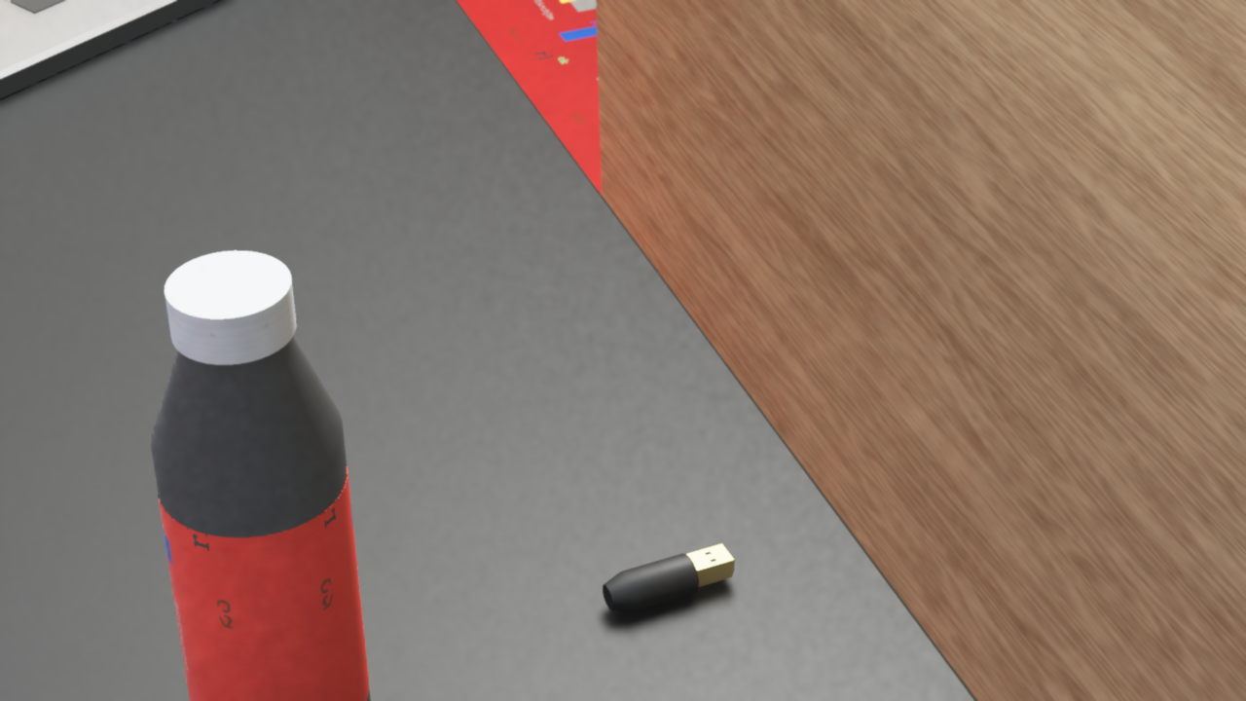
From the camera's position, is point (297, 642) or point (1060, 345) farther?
point (1060, 345)

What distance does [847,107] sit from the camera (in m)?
1.30

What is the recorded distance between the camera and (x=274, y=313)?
1.979ft

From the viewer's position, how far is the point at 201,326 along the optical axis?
1.966 ft

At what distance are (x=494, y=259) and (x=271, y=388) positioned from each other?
282 mm

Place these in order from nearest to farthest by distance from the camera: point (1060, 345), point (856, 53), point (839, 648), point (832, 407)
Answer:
point (839, 648) < point (1060, 345) < point (856, 53) < point (832, 407)

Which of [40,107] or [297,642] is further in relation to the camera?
[40,107]

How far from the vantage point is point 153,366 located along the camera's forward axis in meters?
0.84

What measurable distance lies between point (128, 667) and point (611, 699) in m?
0.14

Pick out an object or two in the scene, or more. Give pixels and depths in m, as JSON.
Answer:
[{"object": "bottle", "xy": [255, 495], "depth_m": 0.616}]

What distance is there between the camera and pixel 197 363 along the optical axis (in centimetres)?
61.0

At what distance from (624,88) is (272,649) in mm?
1026

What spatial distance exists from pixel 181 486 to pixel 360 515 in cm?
15.3

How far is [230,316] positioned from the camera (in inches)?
23.53

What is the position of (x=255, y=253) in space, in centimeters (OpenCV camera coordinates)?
(-8.9, -2.3, 62.1)

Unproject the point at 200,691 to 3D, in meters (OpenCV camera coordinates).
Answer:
(-0.109, 0.088, 0.660)

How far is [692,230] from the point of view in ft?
5.15

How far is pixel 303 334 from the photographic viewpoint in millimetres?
851
